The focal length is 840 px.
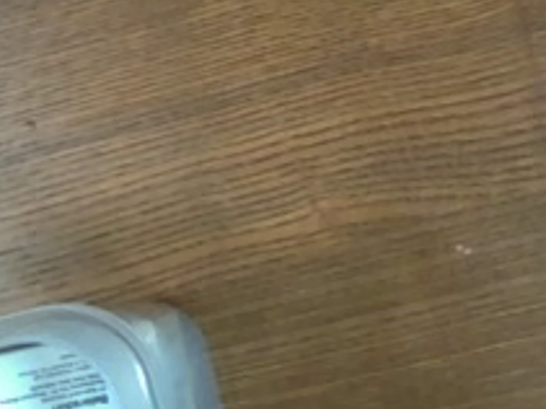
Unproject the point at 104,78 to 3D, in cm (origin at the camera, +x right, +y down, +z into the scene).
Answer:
(-5.2, -4.0, 27.0)

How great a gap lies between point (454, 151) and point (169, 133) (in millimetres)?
89

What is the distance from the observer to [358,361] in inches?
10.25

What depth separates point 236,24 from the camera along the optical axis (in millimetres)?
264

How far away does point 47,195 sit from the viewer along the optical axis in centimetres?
27.2

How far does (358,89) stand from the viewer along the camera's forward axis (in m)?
0.260

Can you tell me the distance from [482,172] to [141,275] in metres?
0.111

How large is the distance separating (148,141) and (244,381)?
0.264 ft

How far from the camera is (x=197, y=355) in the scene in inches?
10.52

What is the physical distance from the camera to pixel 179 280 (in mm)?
267

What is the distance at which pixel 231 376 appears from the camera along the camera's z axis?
265mm

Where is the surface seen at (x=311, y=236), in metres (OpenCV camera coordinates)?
(0.013, 0.010, 0.262)

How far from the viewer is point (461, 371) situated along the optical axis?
0.256m

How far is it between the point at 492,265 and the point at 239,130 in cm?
8.9

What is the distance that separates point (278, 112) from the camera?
26.3 centimetres

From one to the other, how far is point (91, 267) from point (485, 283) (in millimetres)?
122

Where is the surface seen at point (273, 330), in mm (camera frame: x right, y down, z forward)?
(1, 39, 264)

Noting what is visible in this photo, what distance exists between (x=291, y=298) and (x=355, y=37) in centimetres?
8.4
